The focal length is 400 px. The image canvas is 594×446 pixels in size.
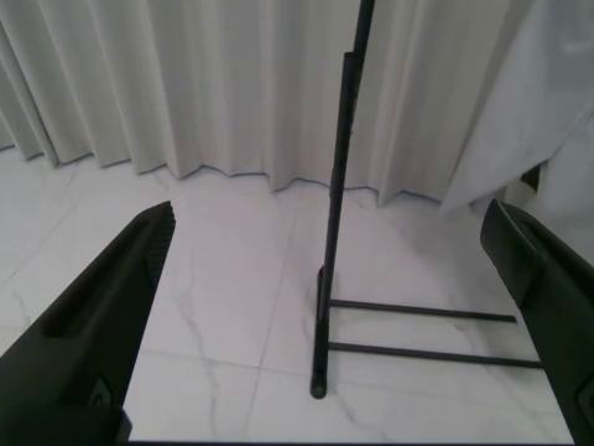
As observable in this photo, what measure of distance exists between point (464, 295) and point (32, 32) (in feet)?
5.42

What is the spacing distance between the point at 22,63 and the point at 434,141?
146.8cm

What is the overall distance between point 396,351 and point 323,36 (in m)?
1.00

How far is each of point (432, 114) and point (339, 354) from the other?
0.86m

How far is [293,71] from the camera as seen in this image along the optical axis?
135.6 centimetres

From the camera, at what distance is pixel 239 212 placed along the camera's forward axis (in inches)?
59.62

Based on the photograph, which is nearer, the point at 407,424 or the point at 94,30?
the point at 407,424

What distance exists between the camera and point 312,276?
1294 millimetres

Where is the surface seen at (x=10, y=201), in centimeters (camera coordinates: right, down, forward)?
(-108.5, -8.2, 149.6)

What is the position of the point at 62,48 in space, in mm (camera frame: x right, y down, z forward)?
(-787, -585, 1329)

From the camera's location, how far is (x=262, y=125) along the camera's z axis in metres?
1.48

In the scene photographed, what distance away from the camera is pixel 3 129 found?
1655 millimetres

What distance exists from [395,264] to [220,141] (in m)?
0.81

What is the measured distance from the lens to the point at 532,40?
2.375 ft

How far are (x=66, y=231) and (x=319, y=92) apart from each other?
102.1cm

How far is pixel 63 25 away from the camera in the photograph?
4.217ft

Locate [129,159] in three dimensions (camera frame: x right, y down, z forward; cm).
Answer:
(-70.4, -26.8, 167.9)

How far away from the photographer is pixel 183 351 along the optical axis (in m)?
1.08

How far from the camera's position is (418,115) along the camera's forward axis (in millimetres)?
1381

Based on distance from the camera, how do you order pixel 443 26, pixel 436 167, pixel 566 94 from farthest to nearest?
pixel 436 167
pixel 443 26
pixel 566 94

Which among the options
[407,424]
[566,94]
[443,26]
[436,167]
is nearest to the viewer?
[566,94]

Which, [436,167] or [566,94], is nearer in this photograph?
[566,94]
